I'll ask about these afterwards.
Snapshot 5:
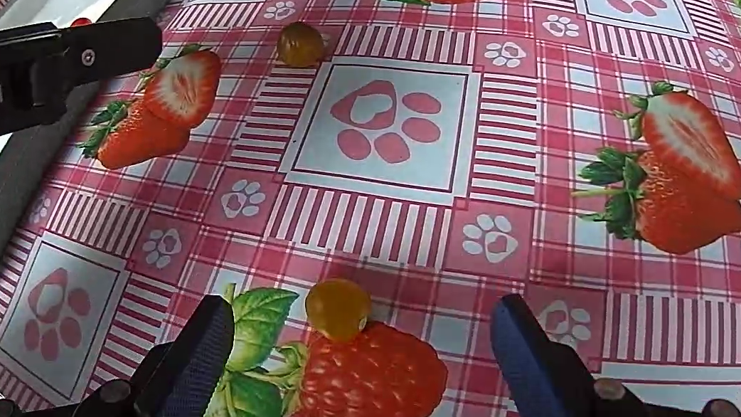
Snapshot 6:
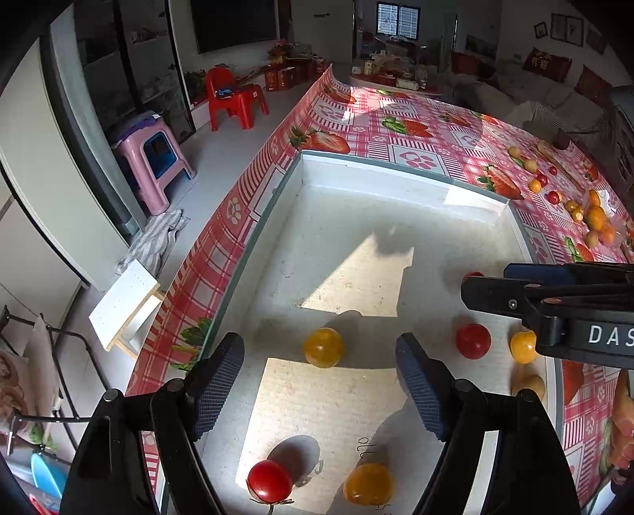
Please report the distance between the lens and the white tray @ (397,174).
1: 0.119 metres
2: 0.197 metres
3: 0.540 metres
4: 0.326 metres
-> 2
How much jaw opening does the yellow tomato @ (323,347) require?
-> 0.021 metres
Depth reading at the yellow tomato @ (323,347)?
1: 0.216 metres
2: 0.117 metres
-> 2
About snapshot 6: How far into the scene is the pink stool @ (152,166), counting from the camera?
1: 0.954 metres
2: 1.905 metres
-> 1
